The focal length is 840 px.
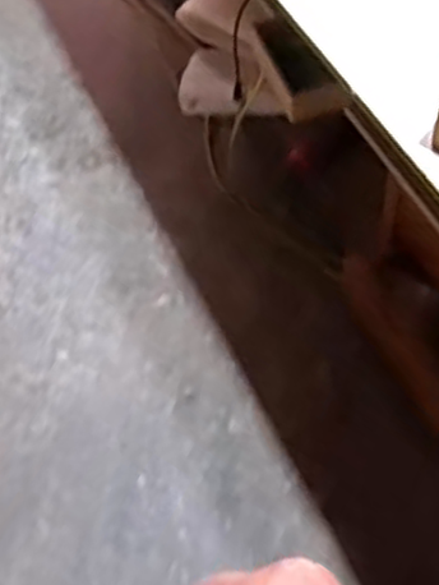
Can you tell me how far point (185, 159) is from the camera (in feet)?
5.93

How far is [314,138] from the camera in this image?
1647 mm

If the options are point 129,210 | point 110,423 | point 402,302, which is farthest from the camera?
point 129,210

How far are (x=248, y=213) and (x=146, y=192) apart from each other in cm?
24.7

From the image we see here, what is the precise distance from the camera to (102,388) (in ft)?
5.20

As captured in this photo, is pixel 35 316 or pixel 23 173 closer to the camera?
pixel 35 316

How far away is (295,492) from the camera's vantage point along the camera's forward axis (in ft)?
5.05

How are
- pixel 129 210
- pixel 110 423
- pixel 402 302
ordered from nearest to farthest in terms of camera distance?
1. pixel 402 302
2. pixel 110 423
3. pixel 129 210

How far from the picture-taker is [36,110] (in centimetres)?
193.4

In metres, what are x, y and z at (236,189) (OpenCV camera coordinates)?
(0.036, -0.215, 1.748)

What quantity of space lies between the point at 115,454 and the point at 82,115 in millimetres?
797

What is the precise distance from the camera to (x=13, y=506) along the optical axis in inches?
59.16

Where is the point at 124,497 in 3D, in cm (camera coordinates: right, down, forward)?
(-15.6, 33.4, 149.4)

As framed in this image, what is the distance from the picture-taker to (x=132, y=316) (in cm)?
167.1

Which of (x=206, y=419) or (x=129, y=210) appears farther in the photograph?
(x=129, y=210)

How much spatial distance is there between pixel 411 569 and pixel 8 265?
0.94 meters

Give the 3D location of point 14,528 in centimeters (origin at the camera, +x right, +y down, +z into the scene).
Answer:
(-33.3, 37.6, 148.5)

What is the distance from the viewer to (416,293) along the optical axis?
139.6cm

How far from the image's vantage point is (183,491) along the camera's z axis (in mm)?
1517

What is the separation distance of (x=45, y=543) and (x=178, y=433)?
27.1 cm

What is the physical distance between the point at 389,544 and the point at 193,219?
0.74 meters

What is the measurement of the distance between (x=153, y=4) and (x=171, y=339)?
822 millimetres

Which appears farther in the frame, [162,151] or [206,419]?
[162,151]
